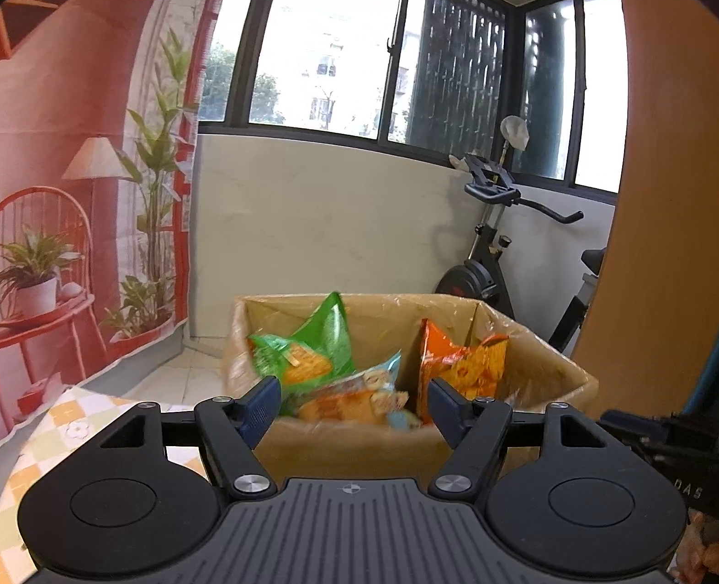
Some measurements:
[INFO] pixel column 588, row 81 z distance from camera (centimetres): 117.0
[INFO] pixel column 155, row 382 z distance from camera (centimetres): 114.9
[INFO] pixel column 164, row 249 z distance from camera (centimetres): 112.0
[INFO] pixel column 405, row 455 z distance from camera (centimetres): 17.1
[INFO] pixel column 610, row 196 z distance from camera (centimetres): 111.6
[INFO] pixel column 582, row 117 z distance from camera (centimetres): 124.5
